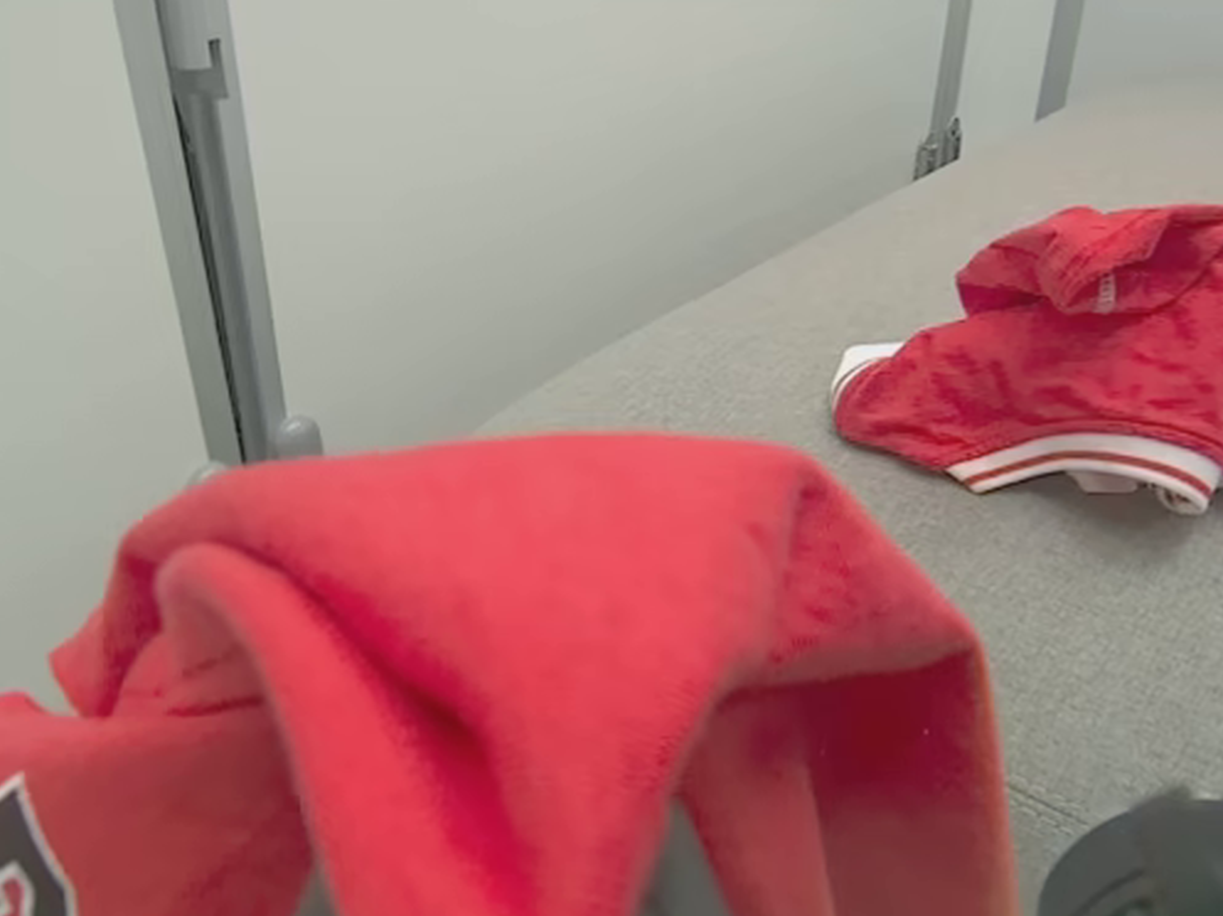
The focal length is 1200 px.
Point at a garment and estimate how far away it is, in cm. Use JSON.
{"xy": [1155, 360], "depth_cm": 45.7}
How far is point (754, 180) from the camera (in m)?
1.24
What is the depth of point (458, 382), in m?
1.00
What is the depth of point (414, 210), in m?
0.88
